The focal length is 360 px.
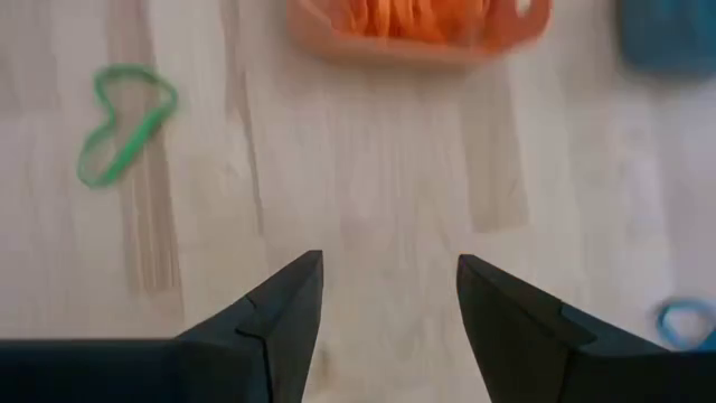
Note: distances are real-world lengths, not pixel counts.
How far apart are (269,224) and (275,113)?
6.6 centimetres

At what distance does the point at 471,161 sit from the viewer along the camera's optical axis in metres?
0.25

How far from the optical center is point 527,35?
0.21 m

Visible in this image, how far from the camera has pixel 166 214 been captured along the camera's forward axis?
19.7 centimetres

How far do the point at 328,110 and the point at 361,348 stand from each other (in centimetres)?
14.9

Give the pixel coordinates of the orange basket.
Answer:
[420,28]

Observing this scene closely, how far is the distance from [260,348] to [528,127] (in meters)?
0.27

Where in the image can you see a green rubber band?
(123, 123)

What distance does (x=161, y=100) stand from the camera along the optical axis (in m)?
0.20

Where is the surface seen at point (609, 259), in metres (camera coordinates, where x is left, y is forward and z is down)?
(-0.198, 0.285, 0.044)

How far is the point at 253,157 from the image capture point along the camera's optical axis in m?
0.21

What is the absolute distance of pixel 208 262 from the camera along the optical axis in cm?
20.2

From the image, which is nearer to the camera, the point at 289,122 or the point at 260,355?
the point at 260,355

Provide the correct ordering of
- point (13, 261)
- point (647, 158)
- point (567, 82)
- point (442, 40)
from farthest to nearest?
1. point (647, 158)
2. point (567, 82)
3. point (442, 40)
4. point (13, 261)

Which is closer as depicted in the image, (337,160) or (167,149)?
(167,149)

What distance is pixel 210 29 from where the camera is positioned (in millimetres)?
209

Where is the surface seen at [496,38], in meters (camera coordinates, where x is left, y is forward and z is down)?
(-0.091, 0.239, -0.109)

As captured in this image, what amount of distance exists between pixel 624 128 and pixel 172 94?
1.109ft

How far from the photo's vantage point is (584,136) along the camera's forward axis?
0.28 meters
